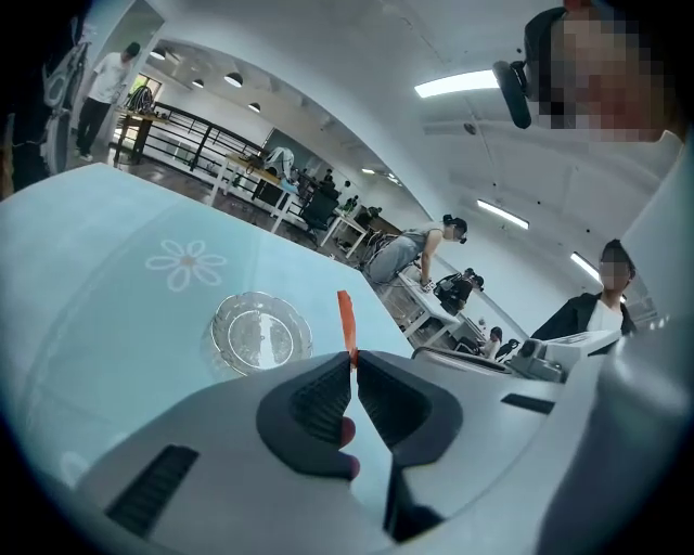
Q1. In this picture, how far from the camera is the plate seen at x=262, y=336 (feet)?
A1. ~0.8 feet

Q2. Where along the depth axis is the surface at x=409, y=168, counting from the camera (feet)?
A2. ~10.1 feet

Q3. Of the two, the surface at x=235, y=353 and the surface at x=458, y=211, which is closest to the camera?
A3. the surface at x=235, y=353

